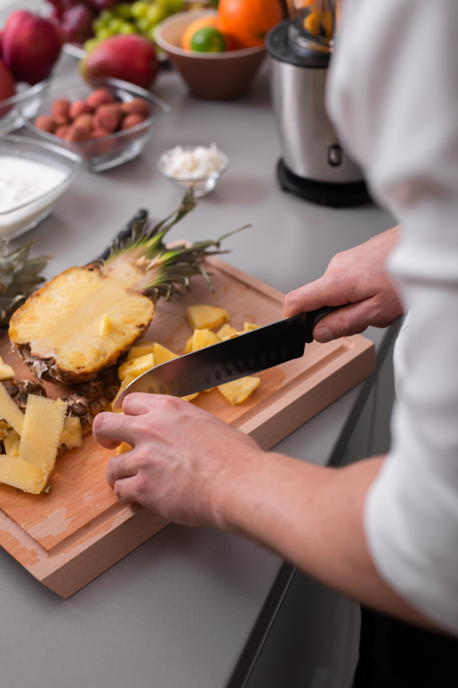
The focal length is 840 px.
How far from the camera would you say the small glass bowl seen at x=115, y=140 is? Around 99.0 cm.
How far from the camera would you say the kitchen knife is? Around 68.8 cm.
How far from the camera would you say the pineapple chunk seen at x=42, y=431 is? Around 68.2 cm.
How far from the camera would you say the pineapple half seen at x=105, y=303 is? Around 77.1 cm.
How far from the camera would you say point x=342, y=537 is? Around 51.0 cm.
How far from the camera would you say the beige ceramic bowl seen at x=208, y=64 is? Around 109.0 cm.
From the camera, how far is point x=253, y=229? Around 93.2 cm.
